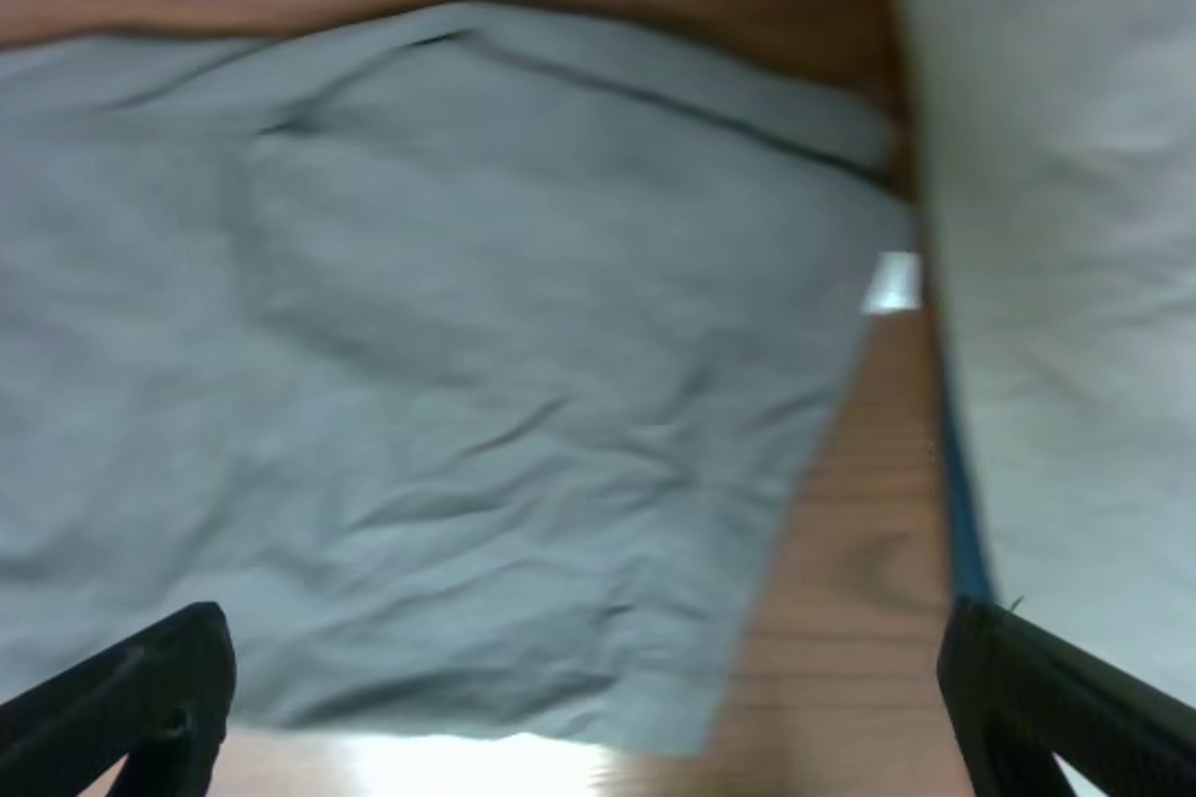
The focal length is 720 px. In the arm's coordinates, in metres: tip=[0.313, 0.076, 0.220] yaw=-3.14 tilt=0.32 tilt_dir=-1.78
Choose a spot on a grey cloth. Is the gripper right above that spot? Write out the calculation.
Grey cloth: at (373, 322)
Spot straight below the gripper: (547, 414)
Offset right in the image ~ -0.077 m
Offset up in the image ~ 0.041 m
Image right, in the arm's axes = (cos(yaw), sin(yaw)) = (cos(-3.14), sin(-3.14)) = (-1.000, -0.002)
Image up, in the arm's axes = (-sin(yaw), cos(yaw)) = (0.002, -1.000)
Move = offset right * image right + offset up * image up = -0.077 * (-1.000, -0.002) + 0.041 * (0.002, -1.000) = (0.077, -0.041) m
Target = tip + move = (0.313, 0.076) + (0.077, -0.041) = (0.390, 0.035) m
Distance to move = sqrt(0.077**2 + (-0.041)**2) = 0.087 m
Lined up (within 0.02 m)? 0.087 >= 0.02, so no
